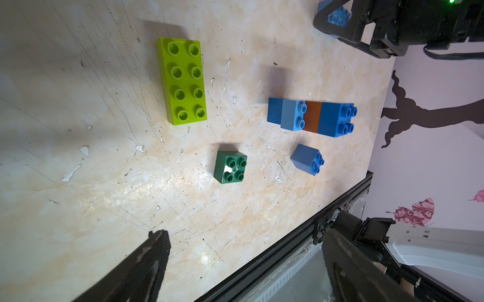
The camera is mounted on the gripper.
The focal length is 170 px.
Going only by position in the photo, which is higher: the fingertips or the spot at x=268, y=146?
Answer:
The spot at x=268, y=146.
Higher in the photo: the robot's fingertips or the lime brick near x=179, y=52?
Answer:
The lime brick near x=179, y=52.
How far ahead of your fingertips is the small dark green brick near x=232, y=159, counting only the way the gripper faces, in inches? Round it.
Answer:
~4 inches.
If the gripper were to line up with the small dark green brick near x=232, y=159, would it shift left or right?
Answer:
Left.
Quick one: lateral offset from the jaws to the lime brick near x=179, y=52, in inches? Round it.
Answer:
Left 2 inches.
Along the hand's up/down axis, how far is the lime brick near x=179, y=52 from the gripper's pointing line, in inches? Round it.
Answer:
Up 3 inches.
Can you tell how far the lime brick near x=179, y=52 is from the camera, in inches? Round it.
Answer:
~5 inches.
